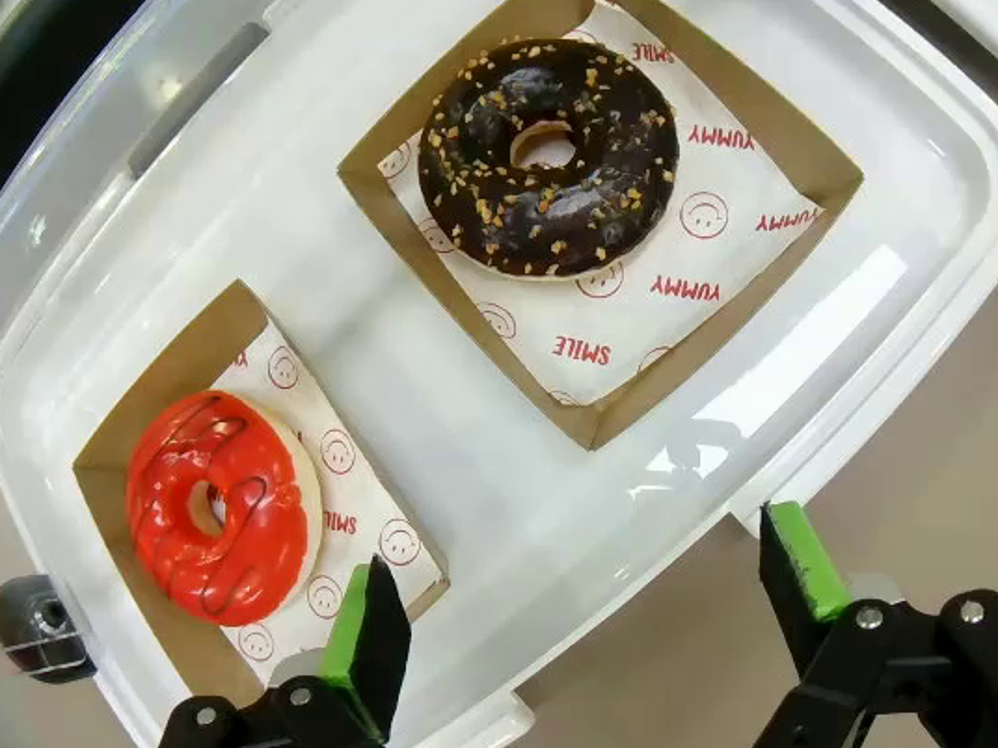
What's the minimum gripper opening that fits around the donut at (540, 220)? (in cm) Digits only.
9
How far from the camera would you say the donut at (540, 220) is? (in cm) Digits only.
22
